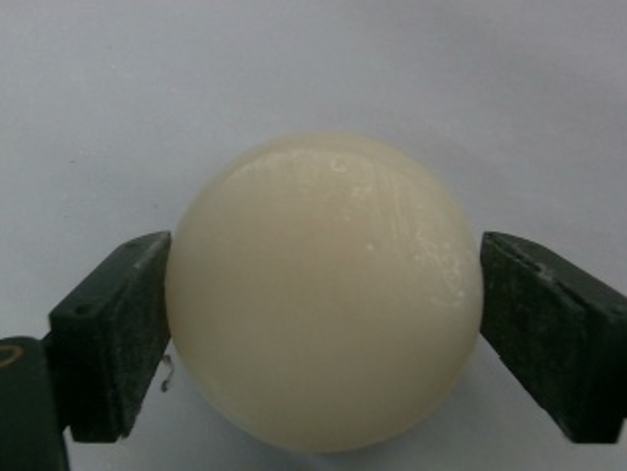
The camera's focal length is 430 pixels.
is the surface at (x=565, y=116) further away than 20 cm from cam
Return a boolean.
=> False
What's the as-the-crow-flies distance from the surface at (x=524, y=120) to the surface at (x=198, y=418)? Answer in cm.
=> Approx. 12 cm
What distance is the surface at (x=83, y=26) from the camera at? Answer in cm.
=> Approx. 12 cm
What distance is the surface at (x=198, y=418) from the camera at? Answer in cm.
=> Approx. 11 cm
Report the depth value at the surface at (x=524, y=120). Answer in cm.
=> Approx. 11 cm
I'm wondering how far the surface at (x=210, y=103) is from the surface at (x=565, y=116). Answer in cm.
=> Approx. 9 cm
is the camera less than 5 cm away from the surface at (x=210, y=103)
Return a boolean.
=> False
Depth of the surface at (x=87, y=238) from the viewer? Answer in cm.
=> Approx. 12 cm
